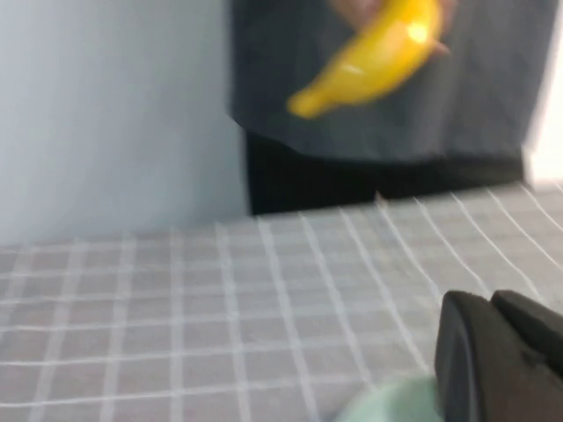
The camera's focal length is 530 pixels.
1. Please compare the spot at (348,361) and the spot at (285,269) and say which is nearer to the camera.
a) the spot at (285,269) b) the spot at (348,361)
b)
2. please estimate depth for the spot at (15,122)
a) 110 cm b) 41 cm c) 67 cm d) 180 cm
c)
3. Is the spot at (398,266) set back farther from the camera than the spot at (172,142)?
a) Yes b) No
b)
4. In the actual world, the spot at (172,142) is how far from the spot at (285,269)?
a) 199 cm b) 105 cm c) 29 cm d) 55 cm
c)
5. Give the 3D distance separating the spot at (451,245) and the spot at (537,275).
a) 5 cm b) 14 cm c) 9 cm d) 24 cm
c)
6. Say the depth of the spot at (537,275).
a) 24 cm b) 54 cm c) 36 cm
b)
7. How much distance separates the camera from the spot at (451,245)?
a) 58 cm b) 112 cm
a)
